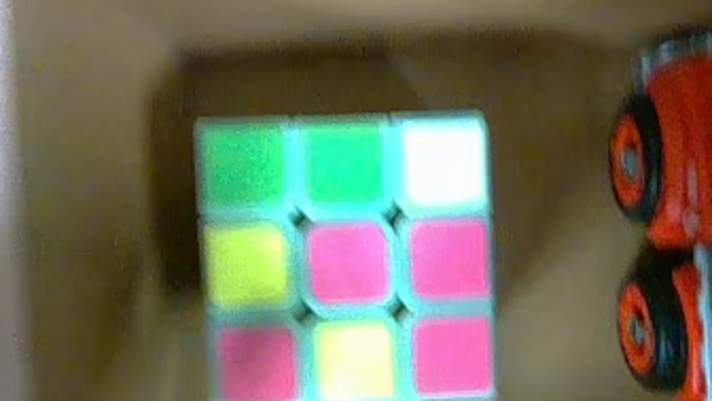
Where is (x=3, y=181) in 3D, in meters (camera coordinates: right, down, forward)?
(-0.048, -0.002, 0.103)

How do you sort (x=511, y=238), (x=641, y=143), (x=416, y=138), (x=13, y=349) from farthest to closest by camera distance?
(x=511, y=238) > (x=641, y=143) > (x=416, y=138) > (x=13, y=349)

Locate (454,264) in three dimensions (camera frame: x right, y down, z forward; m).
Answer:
(0.020, 0.013, 0.135)

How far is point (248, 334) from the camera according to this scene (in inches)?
5.43

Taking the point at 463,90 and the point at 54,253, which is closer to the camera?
the point at 54,253

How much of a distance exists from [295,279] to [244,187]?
20mm

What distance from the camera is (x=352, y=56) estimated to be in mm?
190

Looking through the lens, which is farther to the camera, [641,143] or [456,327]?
[641,143]

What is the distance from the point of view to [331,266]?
0.14 m

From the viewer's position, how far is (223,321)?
0.14m

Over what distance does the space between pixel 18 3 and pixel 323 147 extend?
0.174 feet

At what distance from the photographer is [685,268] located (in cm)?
14.8

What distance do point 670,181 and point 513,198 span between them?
5.0 centimetres

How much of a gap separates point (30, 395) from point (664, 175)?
0.13 meters

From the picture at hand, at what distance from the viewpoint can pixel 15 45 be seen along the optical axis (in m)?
0.11

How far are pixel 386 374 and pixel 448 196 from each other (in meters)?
0.04

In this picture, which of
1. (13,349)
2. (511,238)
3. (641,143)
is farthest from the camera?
(511,238)

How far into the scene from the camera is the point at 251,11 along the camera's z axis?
0.16 metres

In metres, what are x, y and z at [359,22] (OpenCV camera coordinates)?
(0.002, -0.041, 0.165)

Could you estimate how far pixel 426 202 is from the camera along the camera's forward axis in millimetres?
135

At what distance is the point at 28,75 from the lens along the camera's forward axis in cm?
11.1

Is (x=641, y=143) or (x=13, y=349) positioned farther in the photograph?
(x=641, y=143)

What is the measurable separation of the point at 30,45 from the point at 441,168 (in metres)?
0.07
